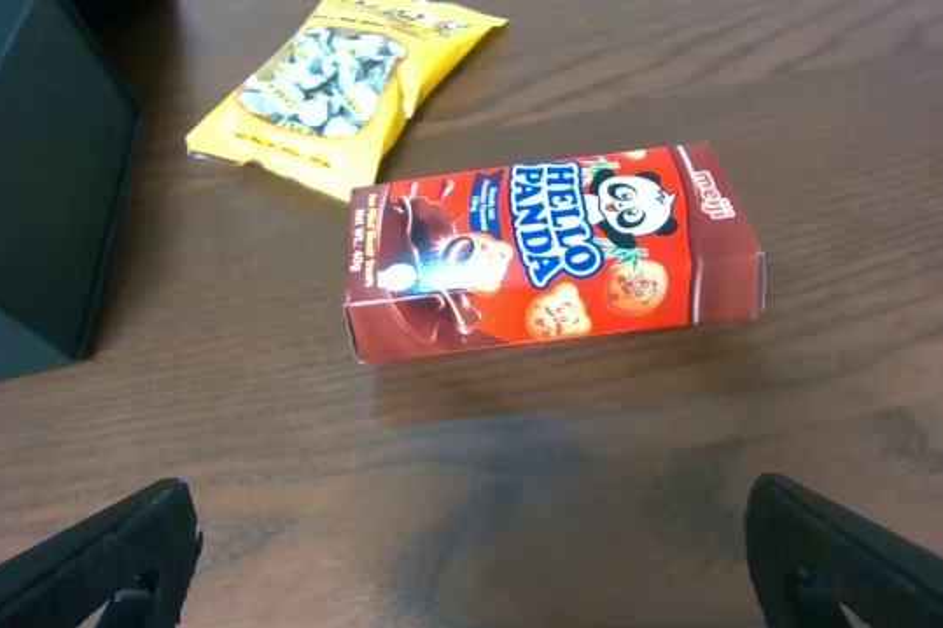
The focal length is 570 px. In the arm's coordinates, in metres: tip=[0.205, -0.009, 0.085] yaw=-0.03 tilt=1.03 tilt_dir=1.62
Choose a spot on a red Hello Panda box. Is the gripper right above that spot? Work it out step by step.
Red Hello Panda box: pixel (555, 251)
Where the gripper would land: (502, 601)
Offset right in the image ≈ 0.024 m
Offset up in the image ≈ 0.101 m
Image right, in the arm's axes = (cos(yaw), sin(yaw)) = (cos(-0.03), sin(-0.03)) = (1.000, -0.030)
Image up, in the arm's axes = (-sin(yaw), cos(yaw)) = (0.030, 1.000)
Move = offset right · image right + offset up · image up = 0.024 · (1.000, -0.030) + 0.101 · (0.030, 1.000) = (0.027, 0.100) m
Target = tip + move = (0.205, -0.009) + (0.027, 0.100) = (0.232, 0.091) m
Length of the move = √(0.027² + 0.100²) = 0.104 m
Lined up (within 0.02 m)? 0.104 ≥ 0.02, so no
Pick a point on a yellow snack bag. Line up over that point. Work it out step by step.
Yellow snack bag: pixel (345, 79)
Where the gripper would land: (502, 601)
Offset right in the image ≈ -0.071 m
Offset up in the image ≈ 0.238 m
Image right, in the arm's axes = (cos(yaw), sin(yaw)) = (cos(-0.03), sin(-0.03)) = (1.000, -0.030)
Image up, in the arm's axes = (-sin(yaw), cos(yaw)) = (0.030, 1.000)
Move = offset right · image right + offset up · image up = -0.071 · (1.000, -0.030) + 0.238 · (0.030, 1.000) = (-0.064, 0.240) m
Target = tip + move = (0.205, -0.009) + (-0.064, 0.240) = (0.141, 0.231) m
Length of the move = √((-0.064)² + 0.240²) = 0.248 m
Lined up to begin with (within 0.02 m)? 0.248 ≥ 0.02, so no
